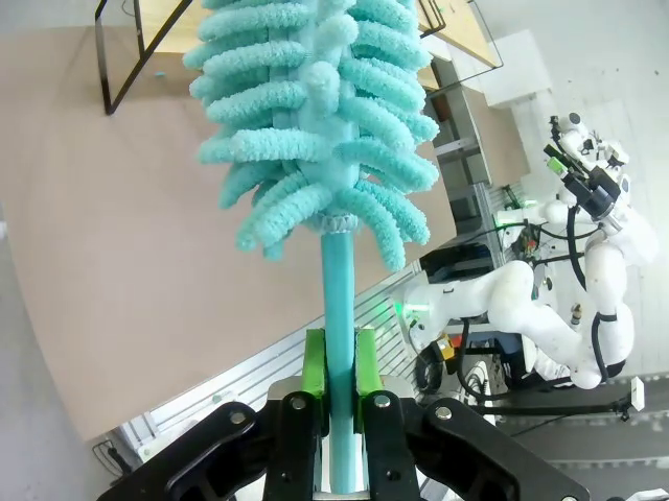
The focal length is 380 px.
**Question:** What distance is there between the teal stick seen at (x=314, y=136) and the point at (x=158, y=179)?
**Answer:** 20.1 inches

**Question:** Judging from the image, how far is the point at (x=552, y=323) from the point at (x=251, y=141)?
**Answer:** 43.0 inches

**Question:** Is the distance from the camera to the point at (x=552, y=323) greater than the distance to the teal stick seen at (x=314, y=136)? (Y/N)
**Answer:** Y

